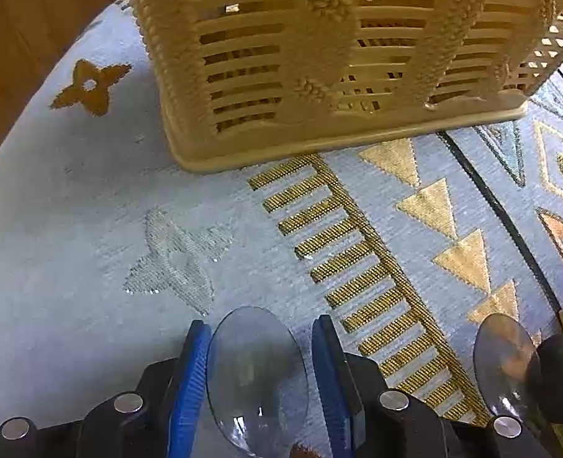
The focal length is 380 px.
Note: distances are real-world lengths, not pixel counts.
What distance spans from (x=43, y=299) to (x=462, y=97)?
191 millimetres

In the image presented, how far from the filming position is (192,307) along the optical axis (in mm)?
132

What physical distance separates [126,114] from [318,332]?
0.404 ft

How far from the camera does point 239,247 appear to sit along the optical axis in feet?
0.46

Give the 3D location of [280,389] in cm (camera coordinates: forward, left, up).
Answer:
(12.2, 0.0, -5.5)

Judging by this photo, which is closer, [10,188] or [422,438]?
[422,438]

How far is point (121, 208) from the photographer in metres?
0.14

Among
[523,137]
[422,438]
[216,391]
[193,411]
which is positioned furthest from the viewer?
[523,137]

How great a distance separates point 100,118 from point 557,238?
22.4 cm

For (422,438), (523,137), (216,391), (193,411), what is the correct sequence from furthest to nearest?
1. (523,137)
2. (216,391)
3. (193,411)
4. (422,438)

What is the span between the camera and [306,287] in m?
0.14

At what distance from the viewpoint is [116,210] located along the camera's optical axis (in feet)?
0.46

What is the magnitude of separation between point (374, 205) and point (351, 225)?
0.043ft

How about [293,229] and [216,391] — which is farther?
[293,229]

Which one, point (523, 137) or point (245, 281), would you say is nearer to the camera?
point (245, 281)

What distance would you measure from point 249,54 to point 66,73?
12.5 centimetres

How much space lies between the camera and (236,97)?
0.12 metres

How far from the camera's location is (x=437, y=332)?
0.13 m

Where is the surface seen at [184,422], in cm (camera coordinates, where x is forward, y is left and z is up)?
(7.8, 2.2, -4.4)

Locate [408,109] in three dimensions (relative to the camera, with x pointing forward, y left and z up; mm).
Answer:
(143, -51, 48)

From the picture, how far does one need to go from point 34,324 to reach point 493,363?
18.2 centimetres

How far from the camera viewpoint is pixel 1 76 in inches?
10.36

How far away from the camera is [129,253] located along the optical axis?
136 mm
